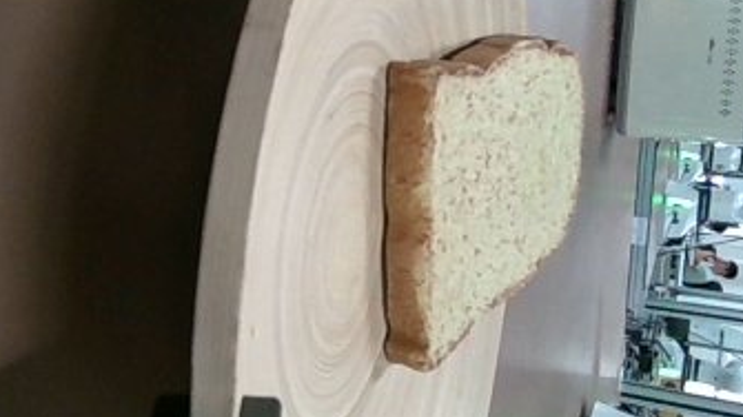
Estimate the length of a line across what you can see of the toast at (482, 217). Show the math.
Actual size ~ 11.1 cm
Edges: (482, 38), (482, 316)
Apparent size = 316 - 38 = 278 px
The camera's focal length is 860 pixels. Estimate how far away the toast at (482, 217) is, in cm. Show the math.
Distance = focal length * actual size / apparent size = 860 * 11.1 / 278 = 34.3 cm
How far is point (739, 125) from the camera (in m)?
1.134
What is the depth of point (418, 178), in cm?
29.1
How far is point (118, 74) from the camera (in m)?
0.200
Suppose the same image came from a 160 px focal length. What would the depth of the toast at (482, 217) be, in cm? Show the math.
Distance = focal length * actual size / apparent size = 160 * 11.1 / 278 = 6.4 cm
